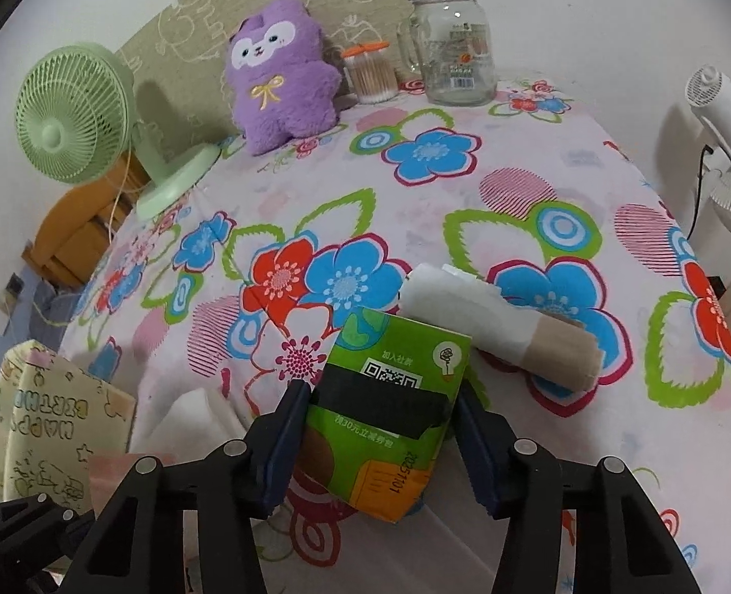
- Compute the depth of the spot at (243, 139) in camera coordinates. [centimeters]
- 41.8 centimeters
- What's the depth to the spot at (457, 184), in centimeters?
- 20.4 centimeters
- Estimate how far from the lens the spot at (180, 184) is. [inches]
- 14.7 inches
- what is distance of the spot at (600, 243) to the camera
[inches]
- 5.7 inches
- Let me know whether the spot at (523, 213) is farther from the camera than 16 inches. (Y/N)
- N
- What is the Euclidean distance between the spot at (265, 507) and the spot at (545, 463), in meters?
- 0.072 meters
